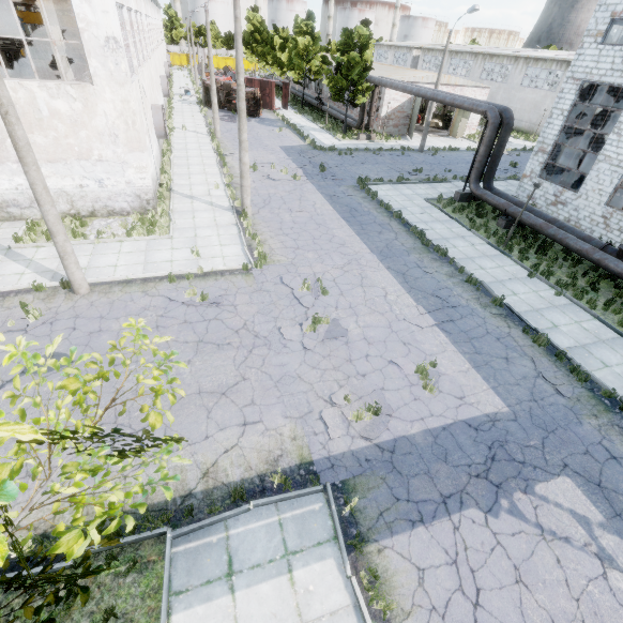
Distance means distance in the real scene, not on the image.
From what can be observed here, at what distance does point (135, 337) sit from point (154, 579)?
5.07 m

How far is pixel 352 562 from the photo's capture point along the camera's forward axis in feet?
20.7

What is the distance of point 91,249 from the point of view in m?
14.0

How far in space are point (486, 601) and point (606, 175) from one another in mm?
20753

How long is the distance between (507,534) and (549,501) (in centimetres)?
140

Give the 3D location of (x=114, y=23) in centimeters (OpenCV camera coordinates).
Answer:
(-723, -1058, 1245)

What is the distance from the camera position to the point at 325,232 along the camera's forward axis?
1685cm

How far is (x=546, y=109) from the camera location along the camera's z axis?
37937mm

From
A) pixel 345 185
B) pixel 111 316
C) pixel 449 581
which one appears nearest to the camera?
pixel 449 581

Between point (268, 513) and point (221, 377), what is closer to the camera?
point (268, 513)

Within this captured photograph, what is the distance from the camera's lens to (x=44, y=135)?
45.5 ft

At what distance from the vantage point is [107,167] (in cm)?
1521

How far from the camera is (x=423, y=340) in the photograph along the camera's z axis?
1115 cm

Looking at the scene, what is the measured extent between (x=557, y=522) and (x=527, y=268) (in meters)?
11.4

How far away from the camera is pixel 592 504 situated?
7421mm

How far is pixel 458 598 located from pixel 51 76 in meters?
47.4

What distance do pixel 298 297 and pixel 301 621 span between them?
8.78 metres

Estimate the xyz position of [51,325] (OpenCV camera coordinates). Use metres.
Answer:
(-7.86, 0.42, 10.48)

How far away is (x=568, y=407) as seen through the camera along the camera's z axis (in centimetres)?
944

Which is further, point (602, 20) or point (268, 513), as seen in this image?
point (602, 20)

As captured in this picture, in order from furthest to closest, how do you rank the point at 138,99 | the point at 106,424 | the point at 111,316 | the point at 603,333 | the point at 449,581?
1. the point at 138,99
2. the point at 603,333
3. the point at 111,316
4. the point at 106,424
5. the point at 449,581

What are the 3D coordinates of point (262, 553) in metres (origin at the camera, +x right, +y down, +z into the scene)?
(-0.89, 4.41, 6.33)
